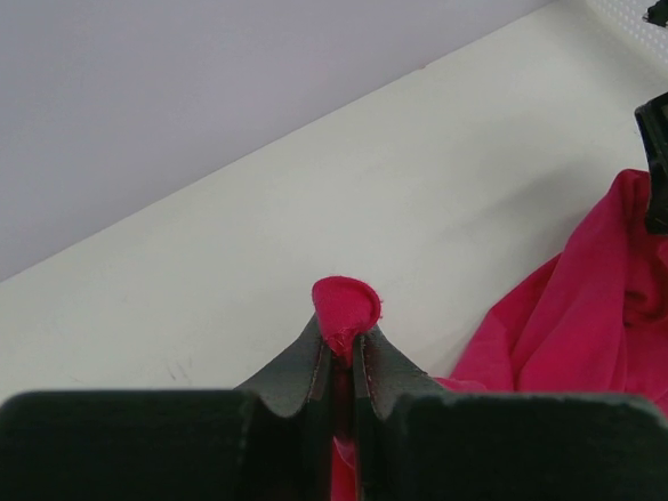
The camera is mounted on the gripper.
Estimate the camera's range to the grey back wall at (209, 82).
48.0 cm

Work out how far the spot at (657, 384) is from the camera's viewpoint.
32.4 cm

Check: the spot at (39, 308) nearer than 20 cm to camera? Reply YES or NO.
NO

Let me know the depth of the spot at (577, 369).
32.3 cm

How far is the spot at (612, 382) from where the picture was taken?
32.0 cm

